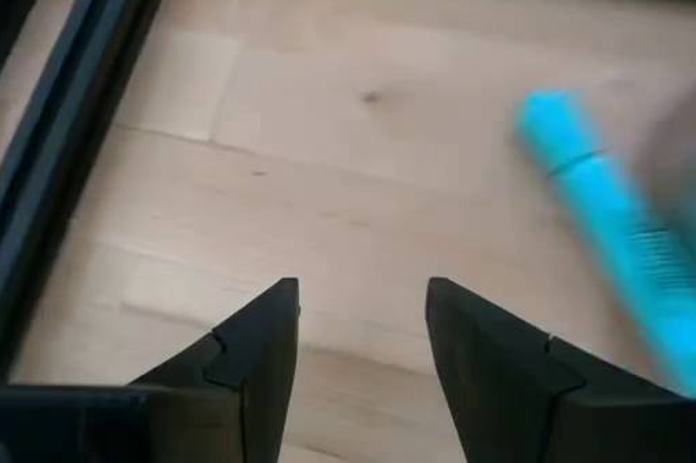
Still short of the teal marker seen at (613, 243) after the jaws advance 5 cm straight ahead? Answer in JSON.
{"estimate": false}
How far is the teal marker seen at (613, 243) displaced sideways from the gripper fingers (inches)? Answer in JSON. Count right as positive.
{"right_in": 3.4}
